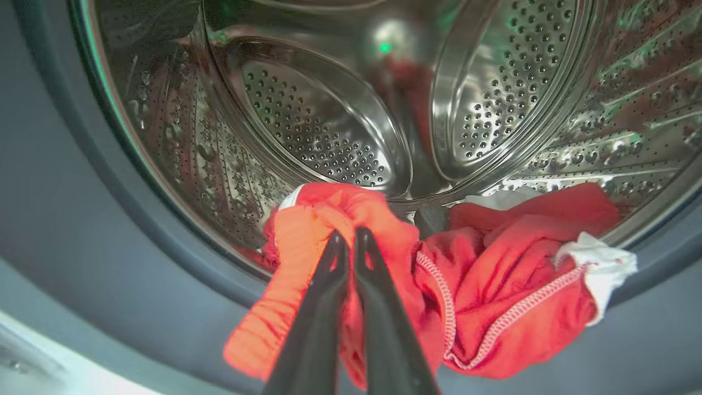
ok so the spot at pixel (122, 276) and the spot at pixel (62, 193), which one is further away from the camera in this shot
Return JSON. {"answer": "spot at pixel (122, 276)"}
Would the red clothes located at (493, 286) be more than 0.09 meters from the camera in this shot? Return JSON. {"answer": true}
I'd like the distance from the camera to the spot at pixel (197, 277). Give it in m. A rough figure will do. Return JSON. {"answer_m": 0.17}
Which would the camera see as farther away: the grey seal located at (66, 230) or the spot at pixel (130, 260)? Return JSON. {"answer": "spot at pixel (130, 260)"}
How far back from the lens is the spot at pixel (194, 337) (m)? A rough figure will do. Return JSON. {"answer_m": 0.15}
How far away from the viewer does the spot at pixel (86, 241) sit (m)? A rough figure will do. Return JSON. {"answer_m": 0.12}
